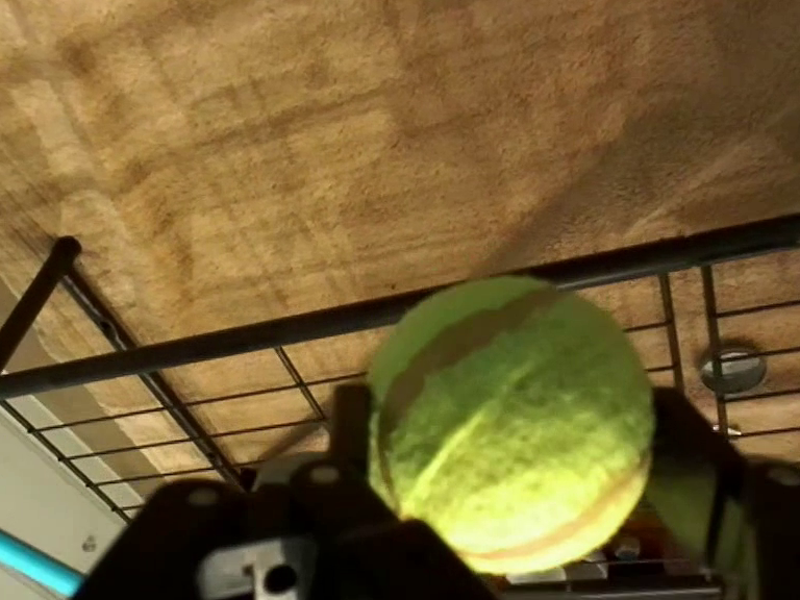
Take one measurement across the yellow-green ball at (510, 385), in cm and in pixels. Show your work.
Physical size: about 5.9 cm
Endpoints: (508, 277), (514, 572)
Size in pixels = sqrt((514 - 508)^2 + (572 - 277)^2) = 295 px
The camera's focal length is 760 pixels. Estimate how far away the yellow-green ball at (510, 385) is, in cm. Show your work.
Distance = focal length * physical size / size in pixels = 760 * 5.9 / 295 = 15.2 cm
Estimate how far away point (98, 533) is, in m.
2.253
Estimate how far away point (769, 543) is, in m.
0.097
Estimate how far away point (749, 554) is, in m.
0.096
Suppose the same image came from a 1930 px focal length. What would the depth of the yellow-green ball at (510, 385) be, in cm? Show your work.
Distance = focal length * physical size / size in pixels = 1930 * 5.9 / 295 = 38.6 cm
